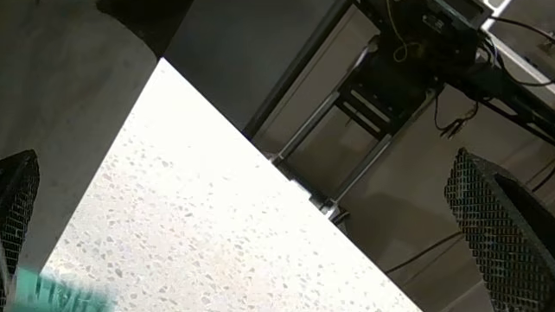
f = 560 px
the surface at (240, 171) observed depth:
14.8 in
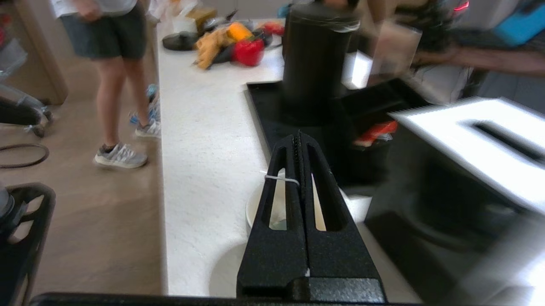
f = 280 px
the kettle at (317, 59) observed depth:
17.4 in
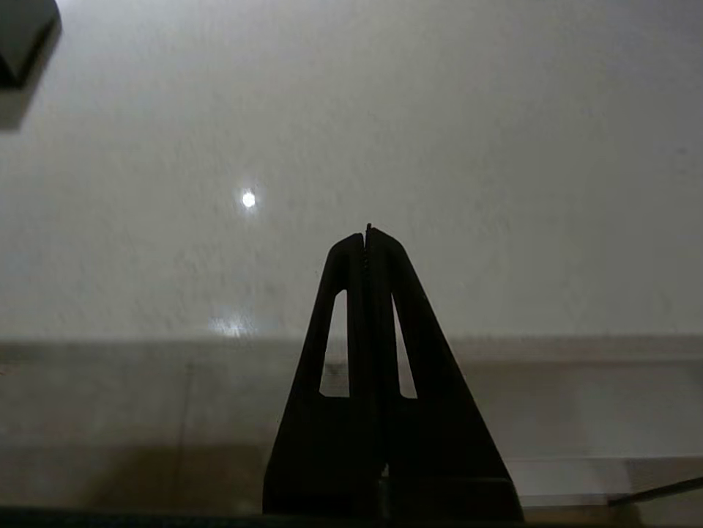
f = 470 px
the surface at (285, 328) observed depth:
11.6 in
